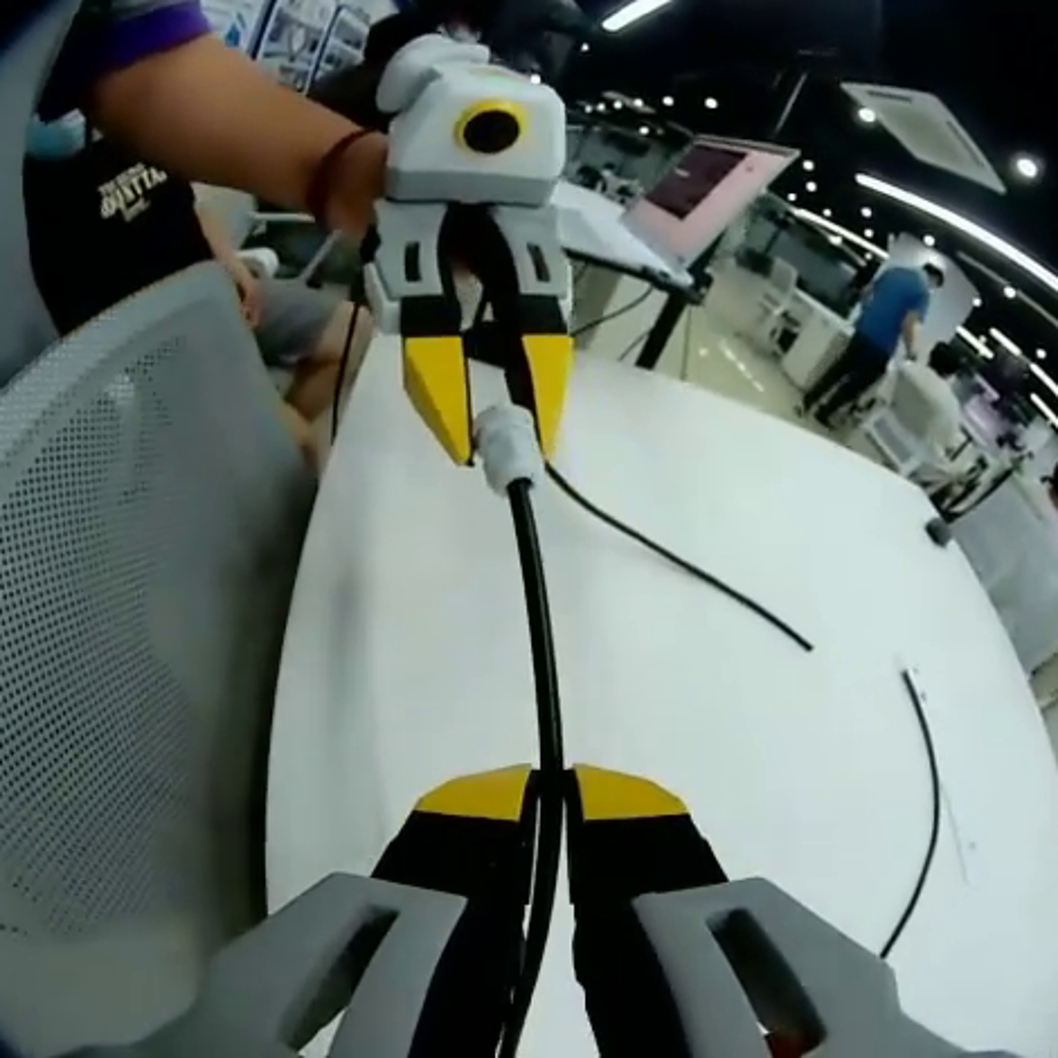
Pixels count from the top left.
Where in the image do you see any counter, and how far from the camera (in cm)?
Answer: column 696, row 741, 27.7 cm
In this image, is the gland narrower than 3 cm? (yes/no)
Answer: yes
